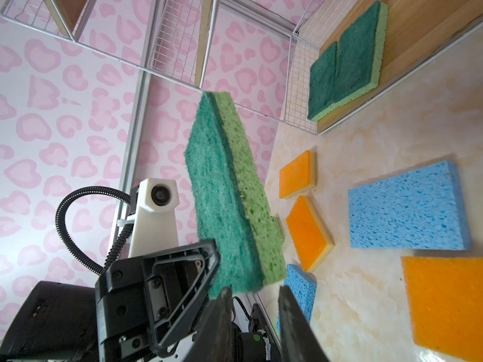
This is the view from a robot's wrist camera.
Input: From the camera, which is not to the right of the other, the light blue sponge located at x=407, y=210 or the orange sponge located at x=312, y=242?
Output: the orange sponge
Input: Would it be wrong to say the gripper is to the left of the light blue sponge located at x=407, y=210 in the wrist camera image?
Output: no
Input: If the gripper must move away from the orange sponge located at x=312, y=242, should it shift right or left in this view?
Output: left
